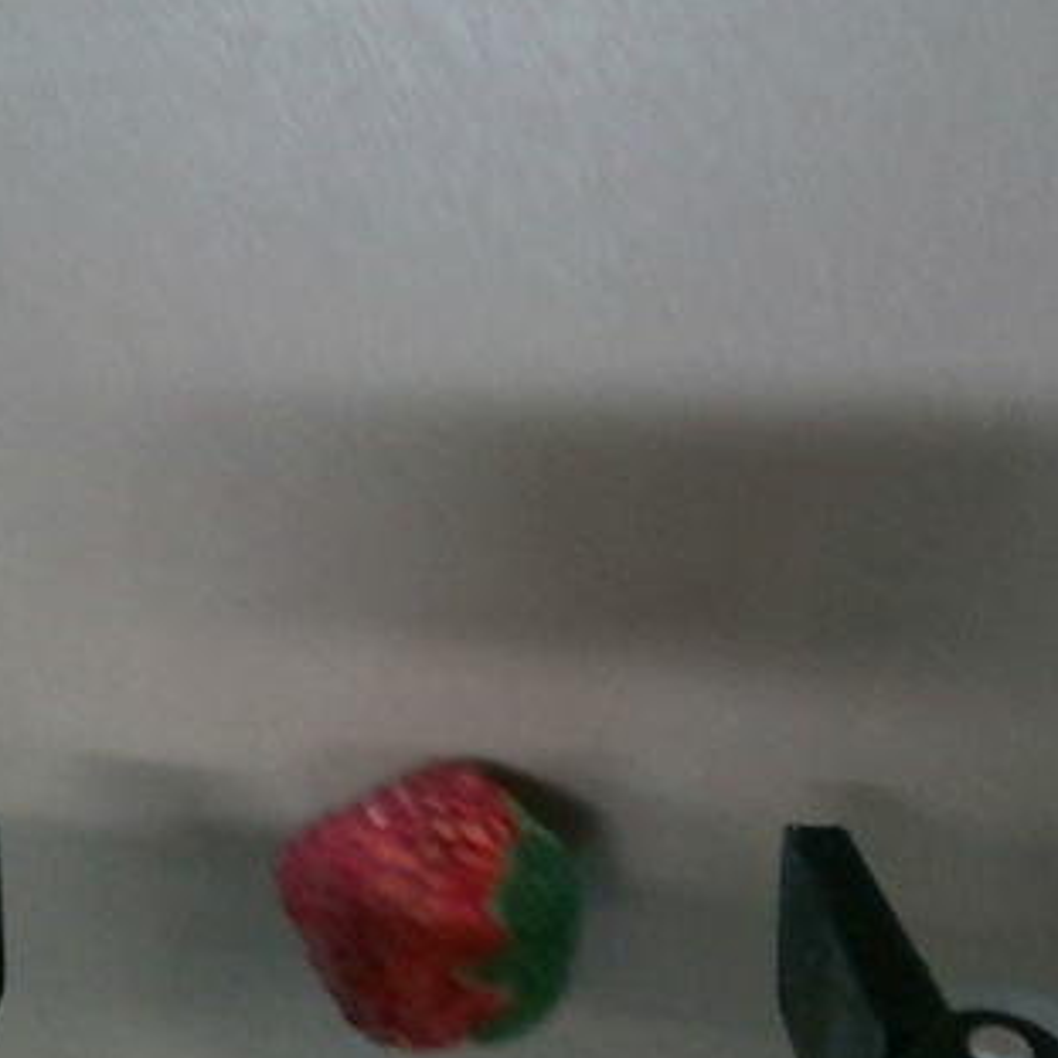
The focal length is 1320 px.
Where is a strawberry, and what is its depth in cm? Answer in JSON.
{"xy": [433, 899], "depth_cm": 15.8}
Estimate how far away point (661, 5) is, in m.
0.159
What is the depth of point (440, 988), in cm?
15.8
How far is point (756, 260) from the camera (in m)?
0.161
